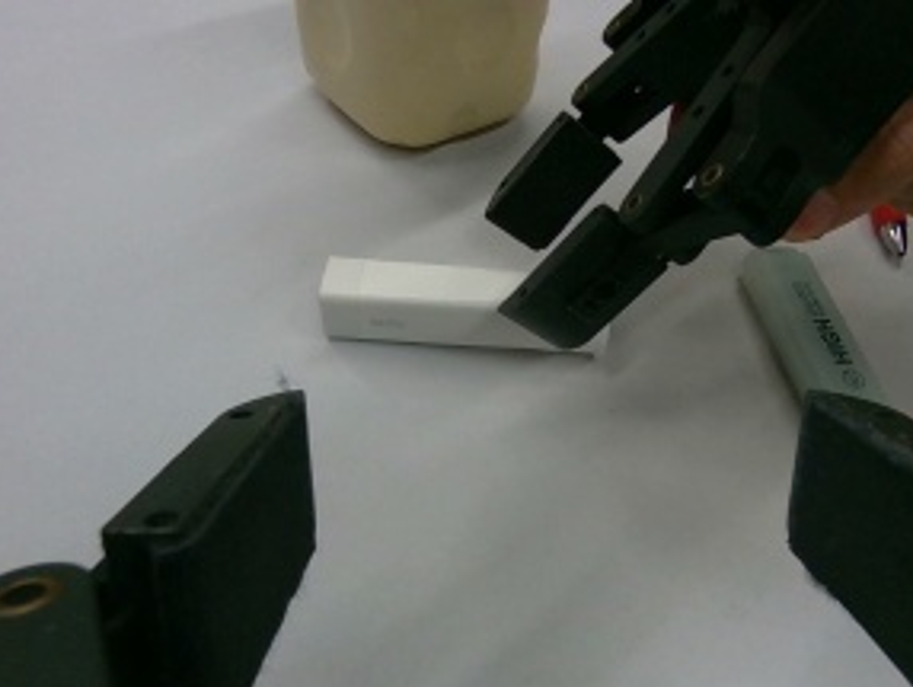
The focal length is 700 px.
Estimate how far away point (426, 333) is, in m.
0.219
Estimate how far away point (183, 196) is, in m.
0.260
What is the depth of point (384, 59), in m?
0.254
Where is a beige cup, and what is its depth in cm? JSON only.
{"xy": [419, 65], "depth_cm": 25.5}
